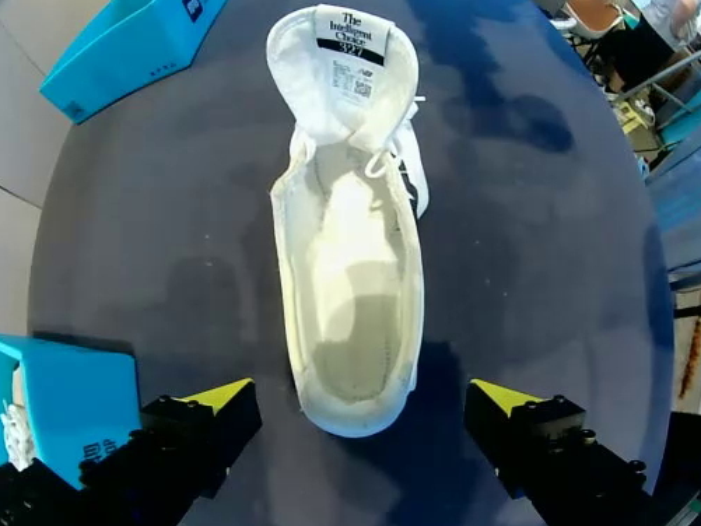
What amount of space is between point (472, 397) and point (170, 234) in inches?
11.72

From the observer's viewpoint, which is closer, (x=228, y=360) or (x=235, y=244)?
(x=228, y=360)

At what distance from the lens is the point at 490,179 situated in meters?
0.253

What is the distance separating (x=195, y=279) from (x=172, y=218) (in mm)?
75

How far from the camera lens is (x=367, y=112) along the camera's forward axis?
155mm

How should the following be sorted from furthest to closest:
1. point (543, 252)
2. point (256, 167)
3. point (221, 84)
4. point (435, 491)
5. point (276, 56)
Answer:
1. point (221, 84)
2. point (256, 167)
3. point (543, 252)
4. point (435, 491)
5. point (276, 56)

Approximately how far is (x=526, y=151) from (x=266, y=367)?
330 millimetres

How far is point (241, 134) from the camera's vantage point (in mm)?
285

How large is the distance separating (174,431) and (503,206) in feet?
0.928

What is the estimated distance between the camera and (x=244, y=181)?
0.270 meters

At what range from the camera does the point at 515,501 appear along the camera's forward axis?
0.590 ft

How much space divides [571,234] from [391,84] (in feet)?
0.778

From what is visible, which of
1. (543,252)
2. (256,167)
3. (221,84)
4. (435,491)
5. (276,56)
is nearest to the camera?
(276,56)

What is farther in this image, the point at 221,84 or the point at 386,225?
the point at 221,84

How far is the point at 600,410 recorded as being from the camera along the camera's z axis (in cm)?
19.1

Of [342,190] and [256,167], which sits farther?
[256,167]

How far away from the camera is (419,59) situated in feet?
0.976

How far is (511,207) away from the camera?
0.805 ft

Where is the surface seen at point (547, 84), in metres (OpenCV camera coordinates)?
(0.265, -0.248, 0.282)

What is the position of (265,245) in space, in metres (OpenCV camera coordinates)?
(-0.075, -0.016, 0.253)

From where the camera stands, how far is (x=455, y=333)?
224mm

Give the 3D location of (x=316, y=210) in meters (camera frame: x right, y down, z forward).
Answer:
(-0.027, -0.042, 0.234)

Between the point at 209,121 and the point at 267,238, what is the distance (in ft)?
0.596
